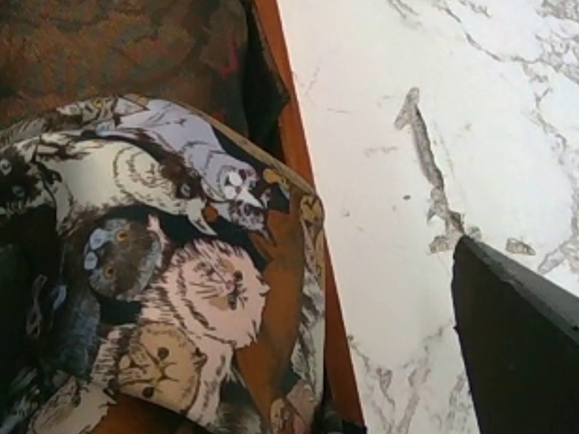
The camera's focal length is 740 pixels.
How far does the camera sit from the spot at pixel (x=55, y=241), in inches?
5.0in.

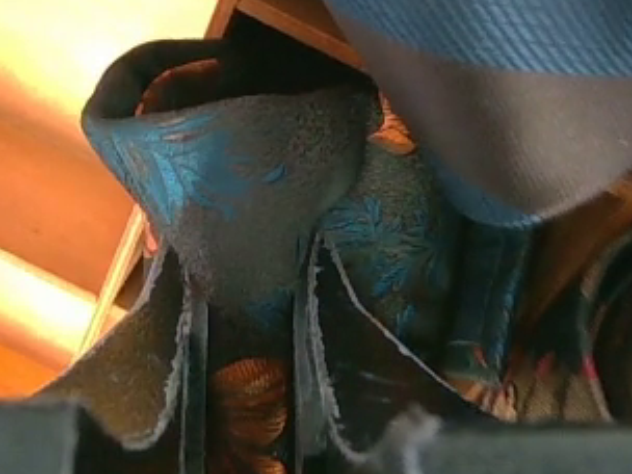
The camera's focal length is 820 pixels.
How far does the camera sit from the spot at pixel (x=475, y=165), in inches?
4.5in.

